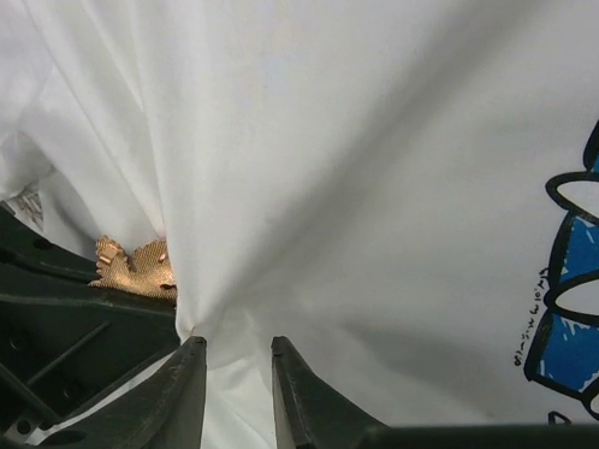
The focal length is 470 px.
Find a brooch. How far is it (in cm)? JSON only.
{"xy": [140, 269], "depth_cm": 17.7}
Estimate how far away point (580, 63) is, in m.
0.095
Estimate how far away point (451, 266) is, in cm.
12.6
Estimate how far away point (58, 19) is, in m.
0.200
